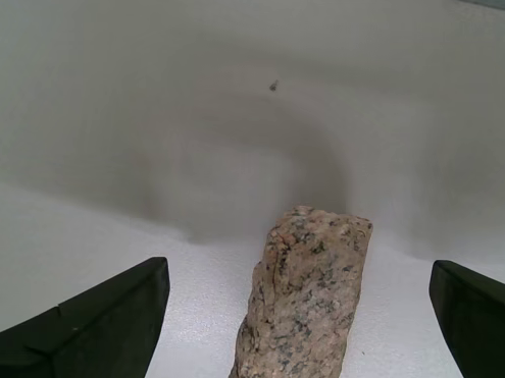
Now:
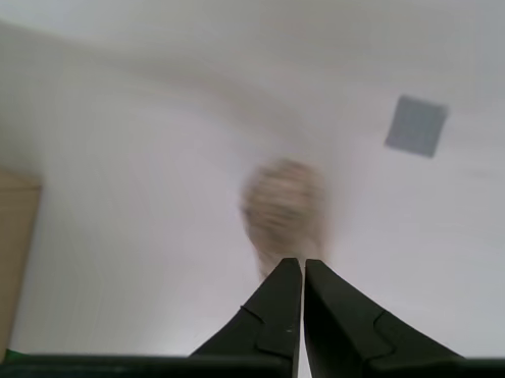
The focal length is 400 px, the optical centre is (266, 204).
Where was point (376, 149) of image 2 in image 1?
[433, 4]
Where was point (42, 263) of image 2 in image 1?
out of view
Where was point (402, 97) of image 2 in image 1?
out of view
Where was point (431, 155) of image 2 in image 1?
out of view
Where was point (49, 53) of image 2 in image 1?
out of view
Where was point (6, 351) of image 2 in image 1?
out of view
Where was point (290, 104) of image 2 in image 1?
out of view
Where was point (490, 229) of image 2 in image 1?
out of view
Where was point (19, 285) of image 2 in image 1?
out of view
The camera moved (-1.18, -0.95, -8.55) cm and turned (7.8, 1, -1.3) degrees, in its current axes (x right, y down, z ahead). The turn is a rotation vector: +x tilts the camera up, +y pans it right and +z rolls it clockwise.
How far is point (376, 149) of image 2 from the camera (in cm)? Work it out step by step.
Match in image 1: (433, 4)
Lens distortion: small
Without the rotation = (433, 4) rotated by (-7.8, -1, 1.3) degrees = (420, 73)
Shift in y = 73 − 149 = -76 px
Pixels from centre = 73 − 204 = -131 px
Depth = (focal length × move down − pixels from centre × move ahead) / shift = (400 × (-0.95) − (-131) × (-8.55)) / (-76) = (-380 − 1120.05) / (-76) = -1500.05 / (-76) = 19.7 cm
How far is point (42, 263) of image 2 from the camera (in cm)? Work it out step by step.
Match in image 1: out of view, so can't triangulate
Depth ≈ 20.9 cm
